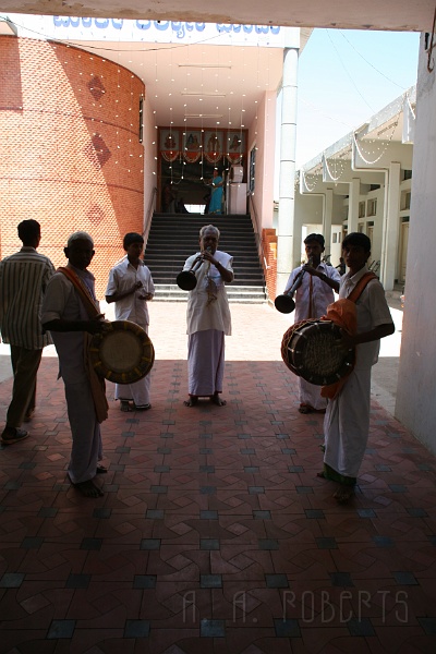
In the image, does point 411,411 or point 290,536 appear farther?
point 411,411

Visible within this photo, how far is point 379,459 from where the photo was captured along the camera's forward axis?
4301 millimetres

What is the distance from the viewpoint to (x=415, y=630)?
2.40 meters

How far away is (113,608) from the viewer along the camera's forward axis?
8.20ft

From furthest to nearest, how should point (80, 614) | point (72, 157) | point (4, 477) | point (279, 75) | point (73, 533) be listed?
1. point (279, 75)
2. point (72, 157)
3. point (4, 477)
4. point (73, 533)
5. point (80, 614)

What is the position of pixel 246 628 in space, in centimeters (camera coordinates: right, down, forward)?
(12, 129, 240)

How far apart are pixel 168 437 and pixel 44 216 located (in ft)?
32.9

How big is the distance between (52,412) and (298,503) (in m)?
2.74

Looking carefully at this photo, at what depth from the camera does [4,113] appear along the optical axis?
1255 centimetres

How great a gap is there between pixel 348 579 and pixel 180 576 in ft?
2.69

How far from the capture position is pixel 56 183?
1330 cm

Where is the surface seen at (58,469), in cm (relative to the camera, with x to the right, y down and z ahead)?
(-114, 102, 401)

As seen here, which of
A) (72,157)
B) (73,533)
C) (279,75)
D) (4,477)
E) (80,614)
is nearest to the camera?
(80,614)

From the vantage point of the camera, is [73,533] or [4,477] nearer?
[73,533]

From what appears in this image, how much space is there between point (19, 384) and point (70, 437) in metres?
0.61

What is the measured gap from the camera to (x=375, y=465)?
4.17 metres

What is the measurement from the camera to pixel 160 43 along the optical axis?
1378 cm

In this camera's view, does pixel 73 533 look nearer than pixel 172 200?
Yes

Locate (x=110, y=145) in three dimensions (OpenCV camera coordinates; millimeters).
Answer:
(-2749, -4646, 14375)

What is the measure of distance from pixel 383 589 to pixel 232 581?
2.35ft

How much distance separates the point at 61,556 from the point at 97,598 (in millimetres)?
438

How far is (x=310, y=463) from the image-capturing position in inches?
165

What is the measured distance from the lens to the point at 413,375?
4.75 metres
